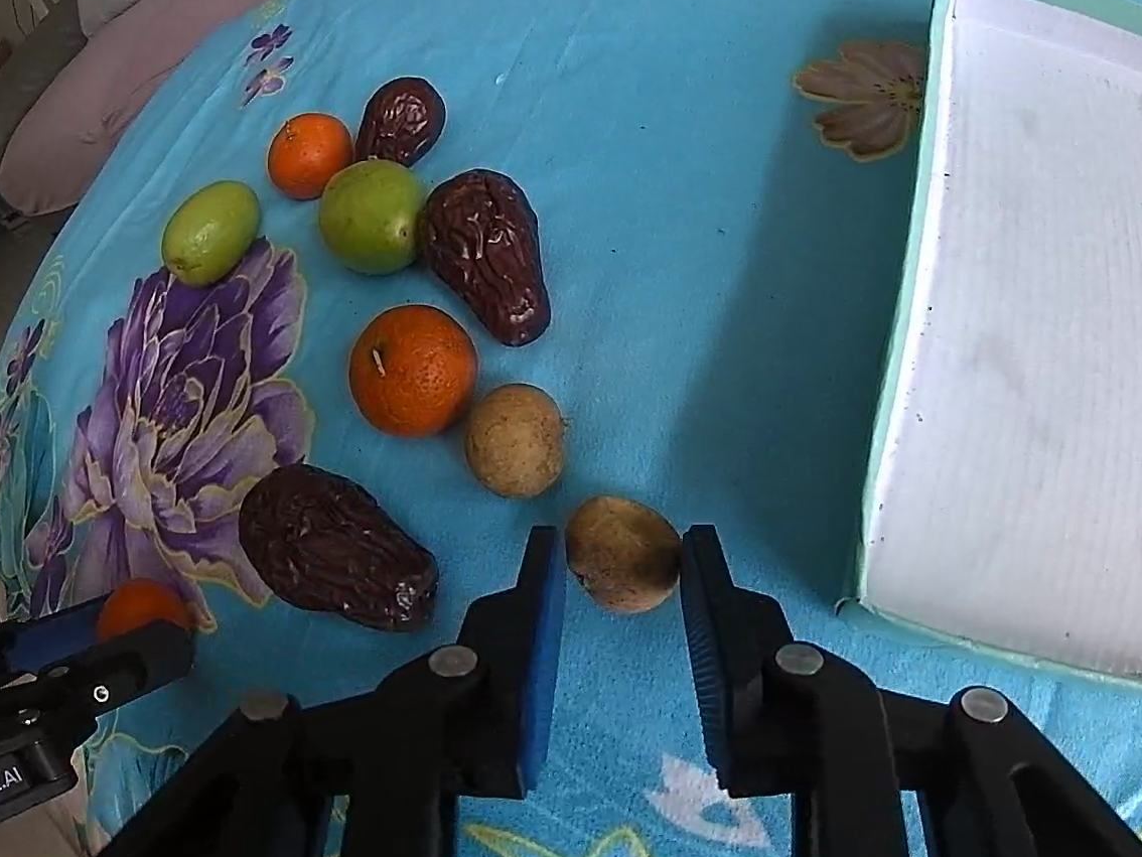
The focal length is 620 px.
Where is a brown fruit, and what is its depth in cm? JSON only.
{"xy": [621, 553], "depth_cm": 12.2}
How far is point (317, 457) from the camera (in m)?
0.170
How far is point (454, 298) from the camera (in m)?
0.181
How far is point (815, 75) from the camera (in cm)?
19.1
